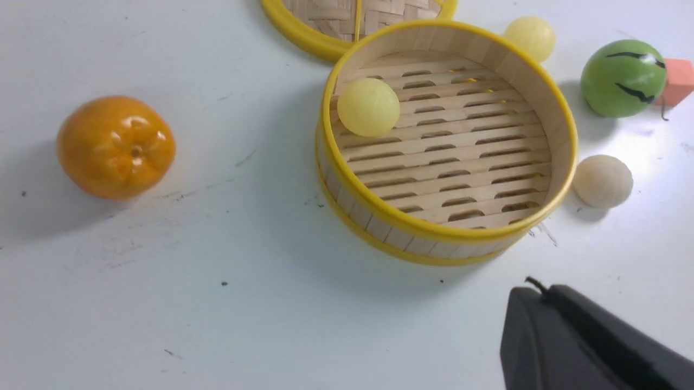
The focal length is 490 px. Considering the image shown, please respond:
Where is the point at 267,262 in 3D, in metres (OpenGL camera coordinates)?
(-0.068, -0.051, -0.403)

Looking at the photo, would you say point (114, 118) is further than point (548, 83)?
No

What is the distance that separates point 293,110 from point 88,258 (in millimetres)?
221

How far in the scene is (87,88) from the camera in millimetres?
458

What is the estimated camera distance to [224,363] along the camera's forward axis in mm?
361

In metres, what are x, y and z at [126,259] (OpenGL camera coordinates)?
(-0.176, -0.046, -0.388)

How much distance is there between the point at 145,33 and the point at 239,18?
9.6 centimetres

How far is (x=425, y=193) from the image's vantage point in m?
0.413

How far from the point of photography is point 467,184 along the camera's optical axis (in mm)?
422

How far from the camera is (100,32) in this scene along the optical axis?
1.606 feet

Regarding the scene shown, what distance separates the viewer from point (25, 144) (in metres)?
0.424

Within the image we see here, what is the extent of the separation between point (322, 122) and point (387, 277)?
140 mm

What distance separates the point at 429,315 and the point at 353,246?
85mm

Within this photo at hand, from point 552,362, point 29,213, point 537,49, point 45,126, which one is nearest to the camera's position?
point 552,362

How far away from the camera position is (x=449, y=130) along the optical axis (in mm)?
449

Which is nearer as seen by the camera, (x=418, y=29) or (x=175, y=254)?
(x=175, y=254)

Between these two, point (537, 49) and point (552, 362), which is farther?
point (537, 49)

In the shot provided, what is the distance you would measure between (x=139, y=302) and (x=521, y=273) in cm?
31.6

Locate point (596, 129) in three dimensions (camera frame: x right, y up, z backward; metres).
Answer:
(0.260, 0.076, -0.520)

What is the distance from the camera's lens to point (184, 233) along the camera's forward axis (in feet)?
1.328

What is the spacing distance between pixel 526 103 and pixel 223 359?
1.138ft

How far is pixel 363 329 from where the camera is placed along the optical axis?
0.388 m

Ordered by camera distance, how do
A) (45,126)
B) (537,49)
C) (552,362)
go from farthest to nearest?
(537,49), (45,126), (552,362)
